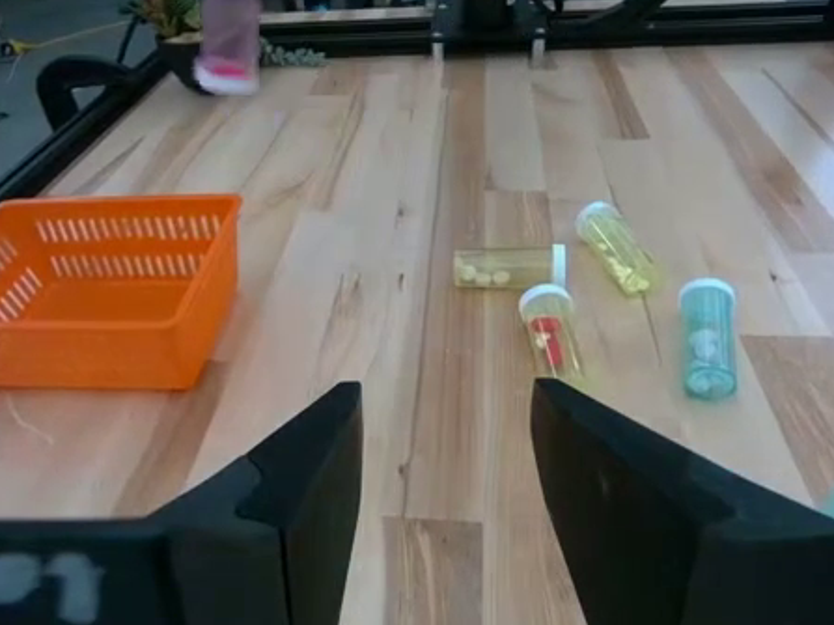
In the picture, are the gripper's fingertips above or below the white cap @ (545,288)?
below
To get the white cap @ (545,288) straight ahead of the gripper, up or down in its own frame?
down
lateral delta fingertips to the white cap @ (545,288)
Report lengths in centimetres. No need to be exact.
6 right
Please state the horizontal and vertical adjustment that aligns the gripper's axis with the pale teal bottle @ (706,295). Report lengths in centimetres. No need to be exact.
14 right / 4 down
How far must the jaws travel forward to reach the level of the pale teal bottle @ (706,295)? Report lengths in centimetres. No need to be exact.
19
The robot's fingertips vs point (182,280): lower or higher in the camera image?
lower
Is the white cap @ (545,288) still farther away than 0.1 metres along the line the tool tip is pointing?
yep
